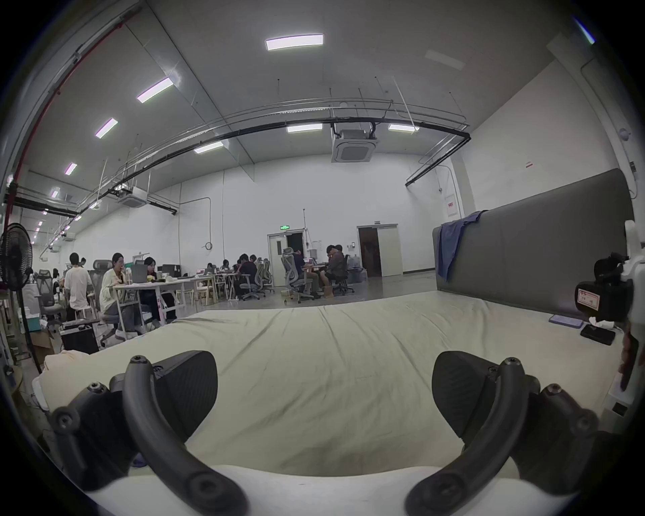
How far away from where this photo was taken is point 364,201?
740.2 centimetres

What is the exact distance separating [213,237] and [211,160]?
3255mm

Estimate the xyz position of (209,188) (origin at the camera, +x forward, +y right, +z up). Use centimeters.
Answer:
(728.6, -513.1, 316.0)

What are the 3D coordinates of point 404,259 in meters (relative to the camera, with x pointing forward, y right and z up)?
(7.346, 3.304, -0.033)

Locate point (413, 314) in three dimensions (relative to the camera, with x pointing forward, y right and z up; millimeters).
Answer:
(900, 470, -293)

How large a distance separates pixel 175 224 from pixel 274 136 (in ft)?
19.94

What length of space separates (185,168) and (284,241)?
5.55m

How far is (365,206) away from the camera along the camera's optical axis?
7.40 metres

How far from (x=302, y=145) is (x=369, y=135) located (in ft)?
12.69

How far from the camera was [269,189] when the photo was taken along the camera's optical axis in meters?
7.36

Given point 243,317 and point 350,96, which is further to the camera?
point 350,96

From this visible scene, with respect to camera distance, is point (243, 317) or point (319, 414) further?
point (243, 317)

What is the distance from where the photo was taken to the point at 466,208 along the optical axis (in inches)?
237.77

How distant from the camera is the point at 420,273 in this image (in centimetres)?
686.0

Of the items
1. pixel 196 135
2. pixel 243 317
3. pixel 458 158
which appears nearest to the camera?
pixel 243 317

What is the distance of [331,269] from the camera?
14.578ft

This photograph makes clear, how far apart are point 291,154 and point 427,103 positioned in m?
5.48

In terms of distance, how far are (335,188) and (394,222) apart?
2.74 meters

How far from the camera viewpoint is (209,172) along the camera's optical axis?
23.361 ft

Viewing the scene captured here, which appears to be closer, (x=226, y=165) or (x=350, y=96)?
(x=350, y=96)

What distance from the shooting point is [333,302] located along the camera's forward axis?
386.8cm

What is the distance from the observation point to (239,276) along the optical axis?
4.76m

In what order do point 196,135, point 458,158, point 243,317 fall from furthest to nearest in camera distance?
point 458,158 > point 196,135 > point 243,317
